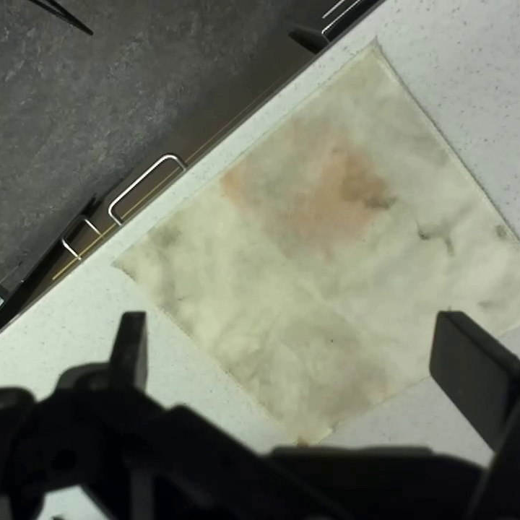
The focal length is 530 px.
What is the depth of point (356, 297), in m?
0.500
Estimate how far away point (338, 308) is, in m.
0.507
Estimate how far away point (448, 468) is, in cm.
9.2
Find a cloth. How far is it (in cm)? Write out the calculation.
Position in the image: (344, 237)
Edges: (214, 358), (468, 174)
Apparent size = sqrt((468 - 214)^2 + (358 - 174)^2) = 314 px
True size ≈ 28.9 cm
Depth = focal length * true size / apparent size = 530 * 28.9 / 314 = 48.8 cm
